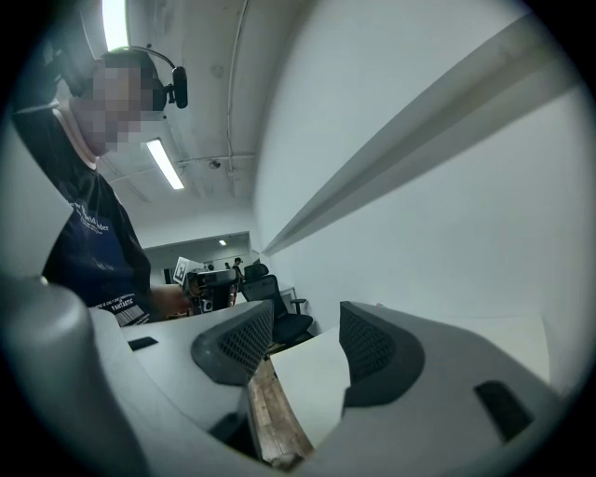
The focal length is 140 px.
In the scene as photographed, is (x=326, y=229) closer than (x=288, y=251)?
Yes

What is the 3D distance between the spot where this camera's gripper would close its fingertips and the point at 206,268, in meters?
0.322

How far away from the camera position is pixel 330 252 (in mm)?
1031

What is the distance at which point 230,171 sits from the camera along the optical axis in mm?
2408

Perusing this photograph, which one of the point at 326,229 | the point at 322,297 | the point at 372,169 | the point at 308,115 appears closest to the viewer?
the point at 372,169

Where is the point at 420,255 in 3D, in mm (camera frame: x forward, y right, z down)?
(452, 469, 85)

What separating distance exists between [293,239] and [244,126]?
1.801 m

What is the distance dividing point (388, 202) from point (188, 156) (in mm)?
2959

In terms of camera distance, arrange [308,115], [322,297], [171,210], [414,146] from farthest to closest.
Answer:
1. [171,210]
2. [322,297]
3. [308,115]
4. [414,146]

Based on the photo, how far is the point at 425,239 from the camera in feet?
1.411

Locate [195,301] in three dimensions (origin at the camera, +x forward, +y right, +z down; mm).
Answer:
(273, -254, 162)

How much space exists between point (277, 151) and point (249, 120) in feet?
3.315

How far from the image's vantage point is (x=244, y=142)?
1.980m

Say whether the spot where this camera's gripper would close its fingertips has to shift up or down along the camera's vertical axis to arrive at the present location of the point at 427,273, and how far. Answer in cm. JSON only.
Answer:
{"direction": "down", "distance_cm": 10.0}

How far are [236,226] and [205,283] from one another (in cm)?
347.9

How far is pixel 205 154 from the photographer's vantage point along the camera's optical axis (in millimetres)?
2103

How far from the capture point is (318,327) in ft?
4.705

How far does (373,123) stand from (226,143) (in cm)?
258.9

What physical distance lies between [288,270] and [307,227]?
3.381 ft

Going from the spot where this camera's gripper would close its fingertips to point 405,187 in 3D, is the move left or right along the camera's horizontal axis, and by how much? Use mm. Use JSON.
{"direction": "right", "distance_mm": 423}

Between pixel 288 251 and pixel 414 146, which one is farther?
pixel 288 251

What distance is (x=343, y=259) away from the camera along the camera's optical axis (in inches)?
35.69

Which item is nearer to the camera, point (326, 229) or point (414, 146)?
point (414, 146)

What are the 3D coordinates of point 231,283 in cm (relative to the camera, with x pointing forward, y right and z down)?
(29.1, -15.7, 11.3)

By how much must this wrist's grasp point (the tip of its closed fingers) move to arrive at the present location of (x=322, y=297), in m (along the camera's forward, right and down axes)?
(1.136, 0.211, 0.542)

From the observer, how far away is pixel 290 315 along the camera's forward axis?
62.92 inches

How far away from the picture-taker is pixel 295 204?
1.039 m
